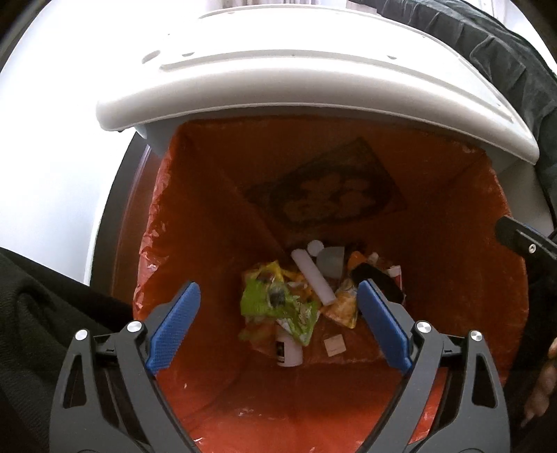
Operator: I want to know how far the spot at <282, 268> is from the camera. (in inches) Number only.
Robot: 15.2
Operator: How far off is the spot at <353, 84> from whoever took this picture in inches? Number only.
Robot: 4.8
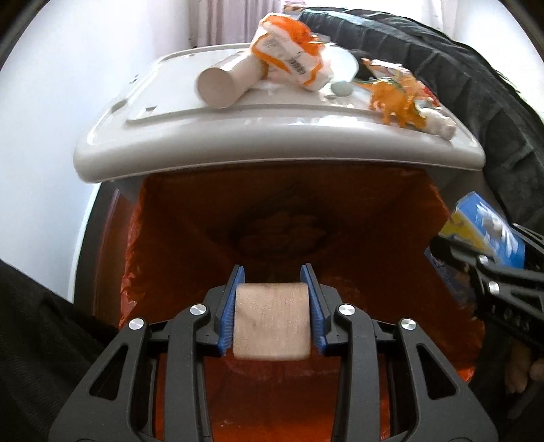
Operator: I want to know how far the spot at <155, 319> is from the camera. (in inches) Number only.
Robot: 6.2
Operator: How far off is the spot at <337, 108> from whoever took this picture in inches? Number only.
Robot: 8.1
